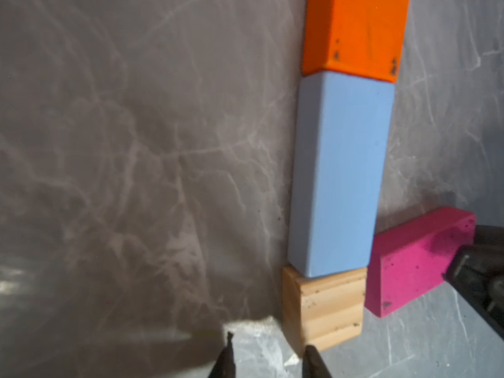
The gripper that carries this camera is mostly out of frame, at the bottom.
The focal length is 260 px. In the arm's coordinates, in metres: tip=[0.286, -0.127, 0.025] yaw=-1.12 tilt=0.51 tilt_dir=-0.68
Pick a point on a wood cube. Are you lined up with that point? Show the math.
Wood cube: pixel (325, 306)
Where the gripper would land: (258, 339)
Offset right in the picture ≈ 0.020 m
Offset up in the picture ≈ 0.017 m
Picture right, in the arm's axes = (cos(yaw), sin(yaw)) = (cos(-1.12), sin(-1.12)) = (0.436, -0.900)
Picture up, in the arm's axes = (-sin(yaw), cos(yaw)) = (0.900, 0.436)
Move = offset right · picture right + offset up · picture up = 0.020 · (0.436, -0.900) + 0.017 · (0.900, 0.436) = (0.024, -0.011) m
Goal = tip + move = (0.286, -0.127) + (0.024, -0.011) = (0.310, -0.138) m
Distance to move = √(0.024² + (-0.011)²) = 0.026 m
Lined up (within 0.02 m)? 0.026 ≥ 0.02, so no
